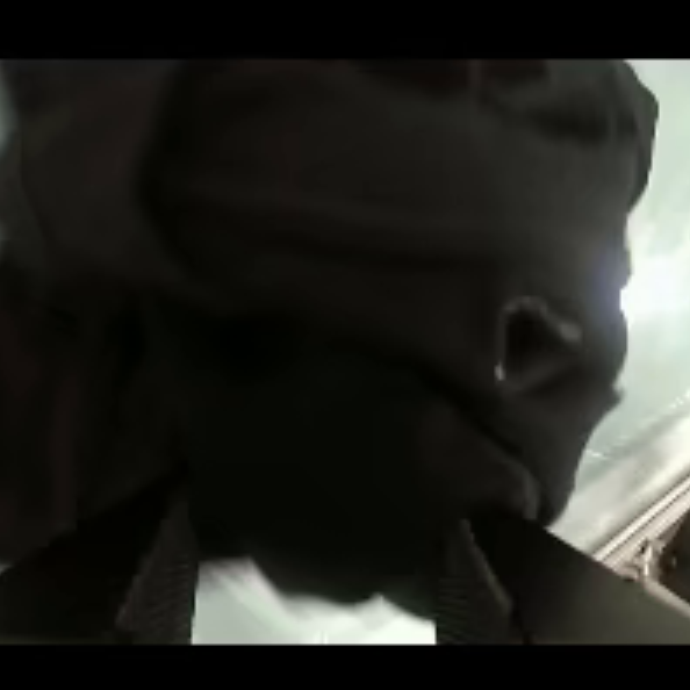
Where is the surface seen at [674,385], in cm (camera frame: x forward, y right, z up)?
(57.3, 22.4, -2.7)

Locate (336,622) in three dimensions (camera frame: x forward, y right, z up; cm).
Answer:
(34.8, -0.4, -11.6)

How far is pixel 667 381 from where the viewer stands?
1.842 ft

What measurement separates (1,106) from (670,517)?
554 millimetres

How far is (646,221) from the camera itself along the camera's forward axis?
47.4 cm

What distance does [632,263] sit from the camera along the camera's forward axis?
1.564 feet

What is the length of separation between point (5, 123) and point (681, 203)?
1.353ft

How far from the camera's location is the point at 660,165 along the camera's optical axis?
18.37 inches

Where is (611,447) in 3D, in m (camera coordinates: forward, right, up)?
(0.522, 0.166, -0.064)

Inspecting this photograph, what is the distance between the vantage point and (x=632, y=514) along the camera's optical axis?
57.5 cm

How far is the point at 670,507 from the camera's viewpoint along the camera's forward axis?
610 mm

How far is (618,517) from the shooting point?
1.825 feet

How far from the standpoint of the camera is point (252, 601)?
30.8 cm

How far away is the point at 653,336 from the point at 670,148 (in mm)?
119

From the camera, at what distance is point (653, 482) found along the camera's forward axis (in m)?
0.589

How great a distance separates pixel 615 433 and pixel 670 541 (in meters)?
0.153

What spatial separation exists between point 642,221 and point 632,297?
0.149 ft
